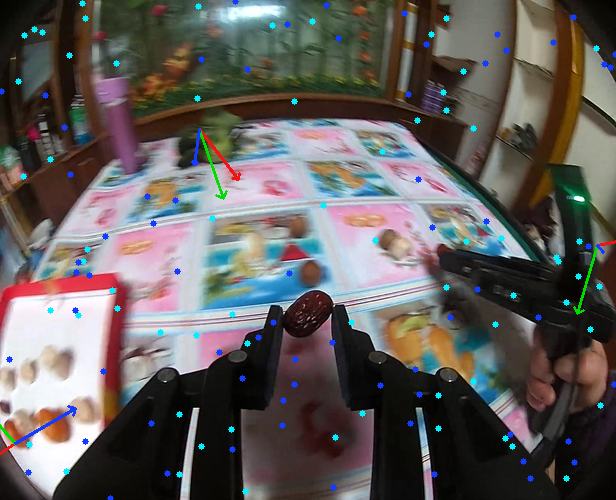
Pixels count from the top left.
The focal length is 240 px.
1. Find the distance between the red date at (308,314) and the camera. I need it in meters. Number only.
0.113
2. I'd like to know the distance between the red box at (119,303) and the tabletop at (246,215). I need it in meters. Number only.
0.178
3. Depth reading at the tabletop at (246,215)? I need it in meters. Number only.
0.279
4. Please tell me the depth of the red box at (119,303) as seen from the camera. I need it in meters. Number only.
0.166
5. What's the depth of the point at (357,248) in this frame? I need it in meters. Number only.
0.250
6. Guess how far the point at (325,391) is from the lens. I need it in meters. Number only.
0.149
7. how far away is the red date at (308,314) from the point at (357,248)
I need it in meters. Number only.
0.152
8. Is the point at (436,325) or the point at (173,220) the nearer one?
point at (436,325)
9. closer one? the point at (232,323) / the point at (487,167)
point at (232,323)
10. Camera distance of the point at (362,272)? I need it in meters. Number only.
0.228
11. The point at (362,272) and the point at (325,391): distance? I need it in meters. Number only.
0.120
